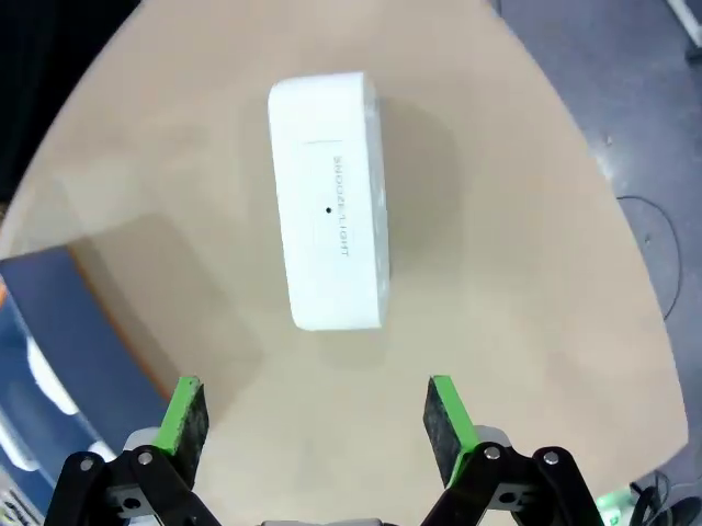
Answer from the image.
Please tell me the depth of pixel (x=231, y=319) as seen from the camera. Round it. Don't use digits.
thirty centimetres

Pixel (x=184, y=193) from pixel (x=476, y=489), distance? Round it. Don't use digits.
twenty-seven centimetres

What is the distance between the camera and pixel (x=13, y=305)? Round it. Don't use digits.
twenty-three centimetres

How far is pixel (x=476, y=489) from where the picture was taken? Round it. Don't use digits.
eight centimetres

Which is nearer in depth, pixel (x=433, y=236) or pixel (x=378, y=458)?
pixel (x=433, y=236)

Checking: how far is pixel (x=40, y=167) from my camera right now? Round it. Don't use digits.
thirty centimetres

Depth reading at pixel (x=184, y=193)? Round it. Don't use digits.
twenty-eight centimetres

If I drew a straight line from pixel (x=231, y=319) to pixel (x=40, y=167), how long would it be? Round it. Don't use digits.
twenty-seven centimetres

